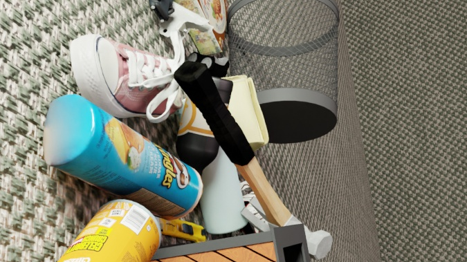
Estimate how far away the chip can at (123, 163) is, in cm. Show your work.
Opposite edges: (45, 121), (200, 198)
Actual size parallel to the image plane ≈ 18.6 cm
Size in the image = √((200 − 45)² + (198 − 121)²) = 173 px
Focal length ≈ 630 px
Distance from the camera = focal length × actual size / size in the image = 630 × 18.6 / 173 = 67.7 cm
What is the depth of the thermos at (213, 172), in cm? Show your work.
Opposite edges: (186, 97), (235, 231)
Actual size parallel to the image plane ≈ 21.0 cm
Size in the image = √((235 − 186)² + (231 − 97)²) = 143 px
Distance from the camera = focal length × actual size / size in the image = 630 × 21.0 / 143 = 92.5 cm
